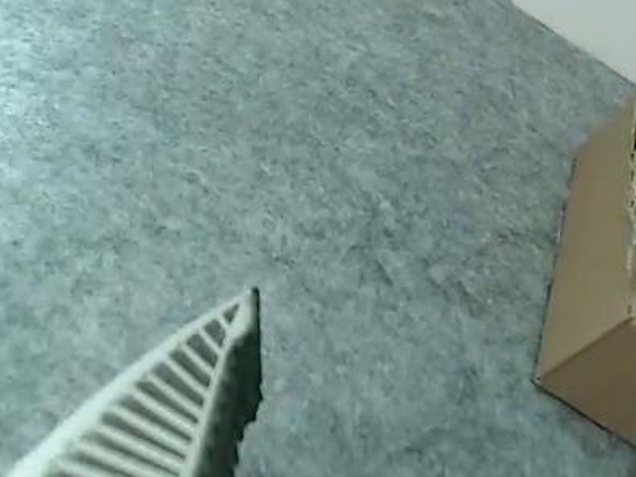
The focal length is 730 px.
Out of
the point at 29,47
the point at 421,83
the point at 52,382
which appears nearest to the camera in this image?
the point at 52,382

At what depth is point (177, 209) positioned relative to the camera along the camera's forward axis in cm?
25.4

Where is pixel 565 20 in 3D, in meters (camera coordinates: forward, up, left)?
(0.441, 0.135, -0.153)

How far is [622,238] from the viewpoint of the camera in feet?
0.907

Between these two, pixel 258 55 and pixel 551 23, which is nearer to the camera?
pixel 258 55

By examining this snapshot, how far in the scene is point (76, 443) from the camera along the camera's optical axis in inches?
3.52

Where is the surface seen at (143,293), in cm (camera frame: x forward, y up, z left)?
(23.0, -1.7, 5.4)

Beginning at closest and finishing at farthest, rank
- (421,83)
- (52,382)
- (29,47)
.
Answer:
(52,382)
(29,47)
(421,83)

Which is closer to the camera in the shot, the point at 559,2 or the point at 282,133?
the point at 282,133

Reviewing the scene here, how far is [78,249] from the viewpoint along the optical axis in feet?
0.755

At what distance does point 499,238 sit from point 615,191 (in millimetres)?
54

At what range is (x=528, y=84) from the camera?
402 mm

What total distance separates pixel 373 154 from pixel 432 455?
131 millimetres

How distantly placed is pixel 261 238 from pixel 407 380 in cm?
7.1

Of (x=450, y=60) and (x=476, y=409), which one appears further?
(x=450, y=60)

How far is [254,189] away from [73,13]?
4.08 inches

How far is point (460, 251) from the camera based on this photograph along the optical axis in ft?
0.976

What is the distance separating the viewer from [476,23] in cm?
41.9

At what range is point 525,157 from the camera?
35.7 cm

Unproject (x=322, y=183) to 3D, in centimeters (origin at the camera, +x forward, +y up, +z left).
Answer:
(28.9, 2.2, -0.2)

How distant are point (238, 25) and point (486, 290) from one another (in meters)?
0.160

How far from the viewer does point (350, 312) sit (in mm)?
256

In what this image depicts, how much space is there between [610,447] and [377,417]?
3.63 inches
